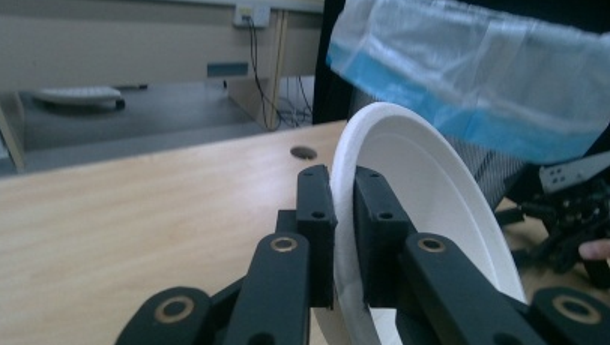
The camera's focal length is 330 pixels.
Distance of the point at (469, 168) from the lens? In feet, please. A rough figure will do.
1

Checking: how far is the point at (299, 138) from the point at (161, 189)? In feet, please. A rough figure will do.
1

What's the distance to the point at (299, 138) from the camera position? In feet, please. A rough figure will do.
2

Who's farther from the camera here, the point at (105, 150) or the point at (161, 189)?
point at (105, 150)

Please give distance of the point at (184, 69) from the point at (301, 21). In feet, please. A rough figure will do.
2

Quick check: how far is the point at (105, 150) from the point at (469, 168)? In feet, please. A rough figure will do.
5

